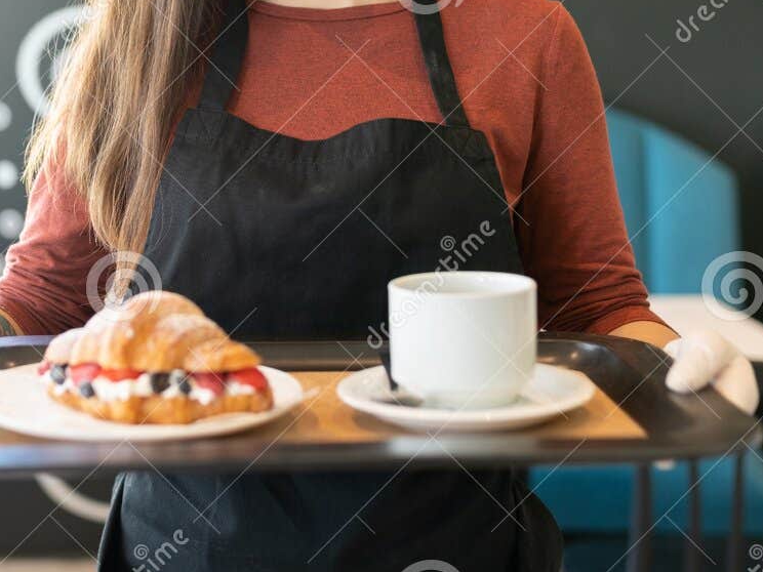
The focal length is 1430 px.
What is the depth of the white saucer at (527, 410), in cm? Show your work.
Opposite edges: (338, 397), (595, 392)
Physical size across the line of sight ≈ 18.0 cm
Size in pixels = √((595 − 338)² + (397 − 392)²) = 257 px
Distance from the camera = focal length × physical size ÷ size in pixels = 1430 × 18.0 ÷ 257 = 100.2 cm
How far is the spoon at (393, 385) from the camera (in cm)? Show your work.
Opposite edges: (383, 347), (418, 407)
Physical size across the line of sight ≈ 5.0 cm
Size in pixels = √((418 − 383)² + (407 − 347)²) = 69 px
Distance from the camera = focal length × physical size ÷ size in pixels = 1430 × 5.0 ÷ 69 = 103.6 cm
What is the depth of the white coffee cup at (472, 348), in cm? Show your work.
Opposite edges: (388, 340), (537, 340)
Physical size across the line of sight ≈ 10.5 cm
Size in pixels = 537 − 388 = 149 px
Distance from the camera = focal length × physical size ÷ size in pixels = 1430 × 10.5 ÷ 149 = 100.8 cm
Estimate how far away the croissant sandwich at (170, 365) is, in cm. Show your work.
Opposite edges: (40, 362), (262, 362)
Physical size across the line of sight ≈ 15.6 cm
Size in pixels = 262 − 40 = 222 px
Distance from the camera = focal length × physical size ÷ size in pixels = 1430 × 15.6 ÷ 222 = 100.5 cm
